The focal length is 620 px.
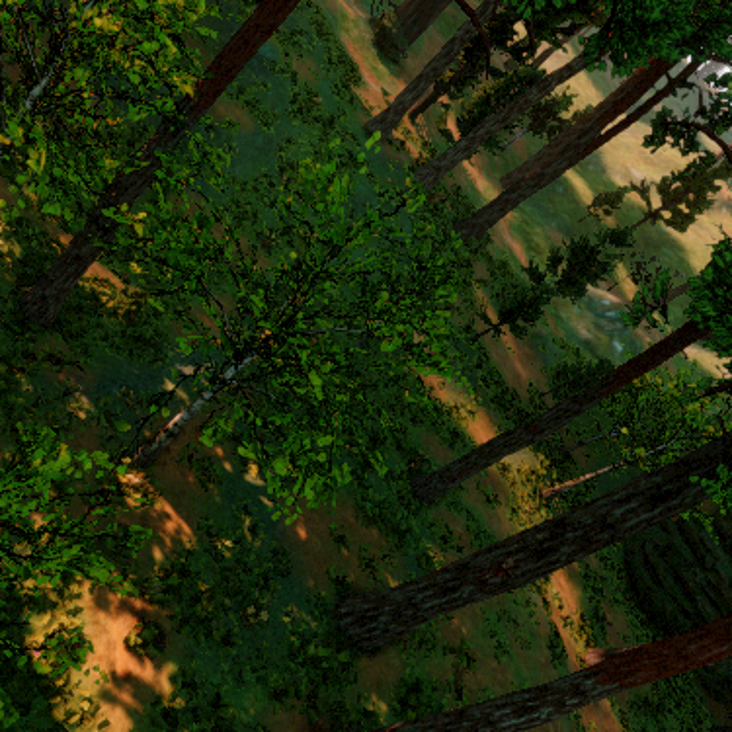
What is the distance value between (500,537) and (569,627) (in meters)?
4.17

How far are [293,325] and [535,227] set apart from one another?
3652 cm

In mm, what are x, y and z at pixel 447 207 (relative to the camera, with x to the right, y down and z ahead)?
(3883, -7930, 34522)

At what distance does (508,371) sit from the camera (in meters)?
30.4

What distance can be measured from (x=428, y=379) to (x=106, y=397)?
14.0 metres

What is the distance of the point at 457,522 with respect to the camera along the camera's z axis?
63.3ft

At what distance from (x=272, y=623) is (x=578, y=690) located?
621 cm

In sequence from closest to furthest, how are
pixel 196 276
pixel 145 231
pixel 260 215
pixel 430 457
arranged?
pixel 196 276 → pixel 145 231 → pixel 430 457 → pixel 260 215

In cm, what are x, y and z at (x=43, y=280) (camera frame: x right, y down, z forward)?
(-711, -188, 1306)

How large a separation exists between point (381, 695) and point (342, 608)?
6.70 ft

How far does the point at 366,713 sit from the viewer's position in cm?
1275

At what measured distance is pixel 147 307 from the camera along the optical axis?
17048mm

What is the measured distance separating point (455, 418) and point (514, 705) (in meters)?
15.2

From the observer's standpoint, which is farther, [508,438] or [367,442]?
[367,442]

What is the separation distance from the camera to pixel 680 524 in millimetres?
30389

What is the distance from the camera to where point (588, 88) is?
70.9 meters

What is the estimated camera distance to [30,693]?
27.5 ft

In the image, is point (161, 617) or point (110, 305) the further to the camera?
point (110, 305)

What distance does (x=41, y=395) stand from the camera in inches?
480

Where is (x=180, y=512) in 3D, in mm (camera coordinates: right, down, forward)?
(-4092, 3229, 12970)

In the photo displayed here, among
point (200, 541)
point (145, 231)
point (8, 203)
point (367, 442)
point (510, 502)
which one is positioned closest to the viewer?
point (145, 231)

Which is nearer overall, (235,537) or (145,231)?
(145,231)

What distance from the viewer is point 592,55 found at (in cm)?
1103
